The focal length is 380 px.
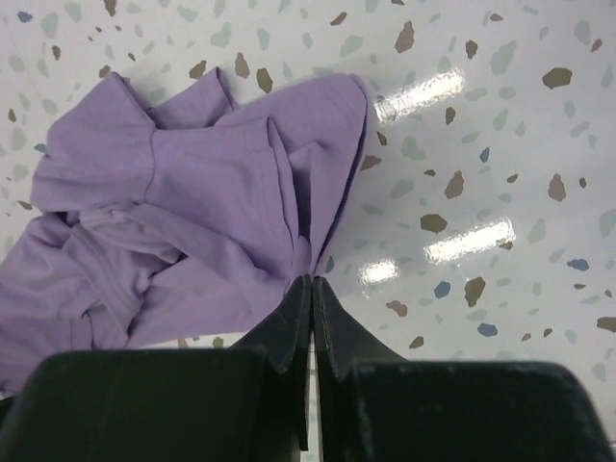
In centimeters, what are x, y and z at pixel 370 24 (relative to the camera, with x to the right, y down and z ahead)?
(4.2, -16.3, 28.8)

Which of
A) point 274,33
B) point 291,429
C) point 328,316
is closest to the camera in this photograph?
point 291,429

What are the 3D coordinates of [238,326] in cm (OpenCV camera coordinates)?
(-7.2, 8.4, 35.2)

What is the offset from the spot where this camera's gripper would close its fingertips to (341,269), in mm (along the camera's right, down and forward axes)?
(24, 11, 184)

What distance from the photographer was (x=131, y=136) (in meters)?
0.313

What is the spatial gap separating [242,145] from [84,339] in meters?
0.270

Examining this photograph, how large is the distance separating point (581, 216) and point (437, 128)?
0.129 m

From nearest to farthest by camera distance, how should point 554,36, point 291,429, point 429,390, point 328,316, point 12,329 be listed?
point 429,390
point 291,429
point 328,316
point 554,36
point 12,329

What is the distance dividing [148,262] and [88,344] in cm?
14.7

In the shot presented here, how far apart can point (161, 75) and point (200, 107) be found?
50mm

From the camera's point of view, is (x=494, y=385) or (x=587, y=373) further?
(x=587, y=373)

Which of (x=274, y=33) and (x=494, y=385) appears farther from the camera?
(x=274, y=33)

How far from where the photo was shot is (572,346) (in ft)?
1.009

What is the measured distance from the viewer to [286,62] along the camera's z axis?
30.6 cm

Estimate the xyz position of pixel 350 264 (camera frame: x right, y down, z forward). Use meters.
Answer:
(0.031, 0.024, 0.331)

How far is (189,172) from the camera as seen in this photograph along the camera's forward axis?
30.9 cm

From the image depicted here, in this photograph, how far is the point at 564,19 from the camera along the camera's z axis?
0.263 m

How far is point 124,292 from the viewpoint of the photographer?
1.064 feet

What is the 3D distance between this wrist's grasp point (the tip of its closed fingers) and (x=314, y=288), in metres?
0.022

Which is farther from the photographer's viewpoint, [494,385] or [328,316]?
[328,316]

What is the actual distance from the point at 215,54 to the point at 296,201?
0.143 metres

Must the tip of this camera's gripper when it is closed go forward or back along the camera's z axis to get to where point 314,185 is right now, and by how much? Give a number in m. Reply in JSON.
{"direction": "forward", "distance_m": 0.145}

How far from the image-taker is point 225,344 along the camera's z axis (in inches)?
14.80

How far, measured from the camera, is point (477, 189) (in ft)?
0.976

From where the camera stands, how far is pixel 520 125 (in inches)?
11.11

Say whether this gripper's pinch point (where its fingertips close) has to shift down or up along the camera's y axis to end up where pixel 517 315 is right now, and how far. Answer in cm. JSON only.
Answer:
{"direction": "down", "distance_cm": 4.7}

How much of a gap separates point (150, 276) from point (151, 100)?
157 mm
